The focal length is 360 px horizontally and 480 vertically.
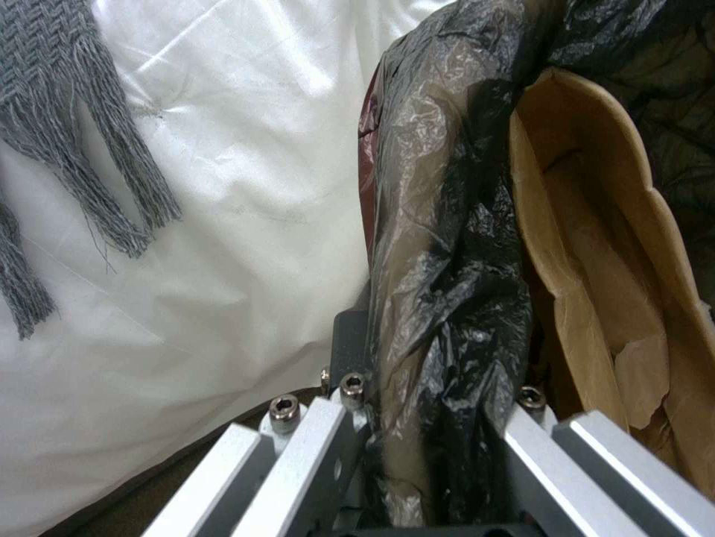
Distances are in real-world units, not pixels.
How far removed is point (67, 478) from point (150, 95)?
0.245 m

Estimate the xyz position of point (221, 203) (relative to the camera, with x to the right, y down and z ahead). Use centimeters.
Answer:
(-9.7, -3.6, 26.1)

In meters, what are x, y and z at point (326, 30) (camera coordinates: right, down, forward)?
(-0.022, -0.128, 0.256)

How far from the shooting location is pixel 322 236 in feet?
0.977

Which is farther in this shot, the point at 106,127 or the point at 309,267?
the point at 309,267

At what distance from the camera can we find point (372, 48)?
0.879 feet

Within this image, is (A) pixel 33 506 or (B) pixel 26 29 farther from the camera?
(A) pixel 33 506

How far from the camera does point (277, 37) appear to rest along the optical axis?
0.249 meters

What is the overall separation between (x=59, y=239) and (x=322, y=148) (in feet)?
0.594

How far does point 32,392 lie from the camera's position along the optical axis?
25.5cm

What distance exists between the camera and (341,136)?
0.277 metres

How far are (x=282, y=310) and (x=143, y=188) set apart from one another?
0.128 metres

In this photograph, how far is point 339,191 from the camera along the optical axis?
0.956ft

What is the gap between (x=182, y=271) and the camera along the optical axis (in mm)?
269

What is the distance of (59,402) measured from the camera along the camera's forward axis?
0.873ft

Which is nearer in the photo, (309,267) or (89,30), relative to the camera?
(89,30)

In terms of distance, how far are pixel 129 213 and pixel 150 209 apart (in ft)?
0.045

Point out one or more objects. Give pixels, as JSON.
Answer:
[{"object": "black liner", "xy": [439, 298]}]
